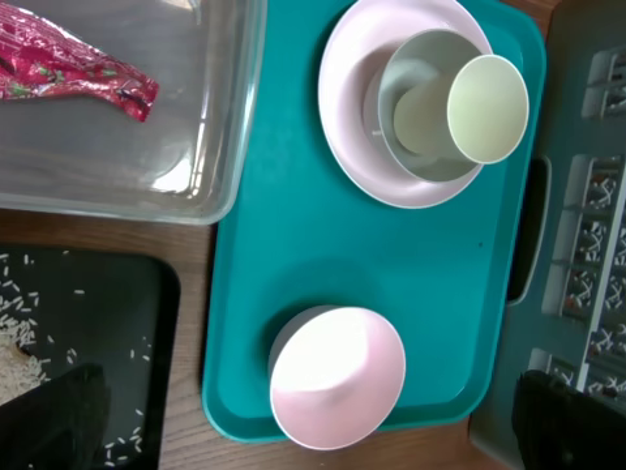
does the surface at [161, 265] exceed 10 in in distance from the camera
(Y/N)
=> Y
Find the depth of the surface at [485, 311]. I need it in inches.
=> I'd estimate 17.6 in.
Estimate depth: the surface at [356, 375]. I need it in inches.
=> 15.3 in.
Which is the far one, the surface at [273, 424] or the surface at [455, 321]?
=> The surface at [455, 321], it's more distant.
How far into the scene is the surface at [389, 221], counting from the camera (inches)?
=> Looks like 15.4 in.
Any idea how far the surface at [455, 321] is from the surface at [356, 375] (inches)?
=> Straight line: 4.9 in.
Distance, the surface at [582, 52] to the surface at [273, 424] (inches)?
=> Roughly 17.9 in.
